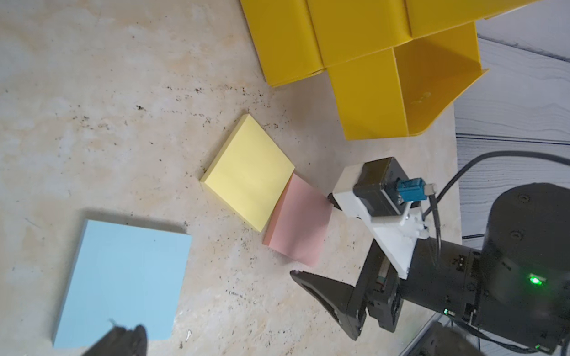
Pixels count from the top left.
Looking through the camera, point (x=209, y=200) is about 27.2 cm away.
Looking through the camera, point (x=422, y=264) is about 25.7 cm away.
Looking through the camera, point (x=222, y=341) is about 28.8 cm away.
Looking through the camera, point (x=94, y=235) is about 20.3 cm away.
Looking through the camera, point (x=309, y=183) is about 36.3 cm away.
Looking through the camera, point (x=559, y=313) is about 19.1 cm away.
